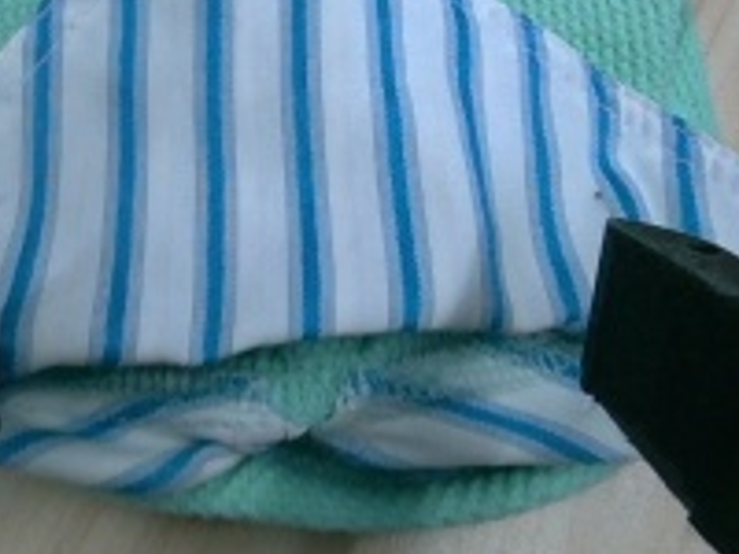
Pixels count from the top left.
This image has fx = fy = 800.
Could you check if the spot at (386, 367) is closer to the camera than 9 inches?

Yes.

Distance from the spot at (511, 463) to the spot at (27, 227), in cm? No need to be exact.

8

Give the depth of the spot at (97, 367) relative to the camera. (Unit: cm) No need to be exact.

12

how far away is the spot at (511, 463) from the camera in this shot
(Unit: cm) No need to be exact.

14

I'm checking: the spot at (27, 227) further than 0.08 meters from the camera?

Yes.

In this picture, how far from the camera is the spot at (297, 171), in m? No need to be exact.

0.12

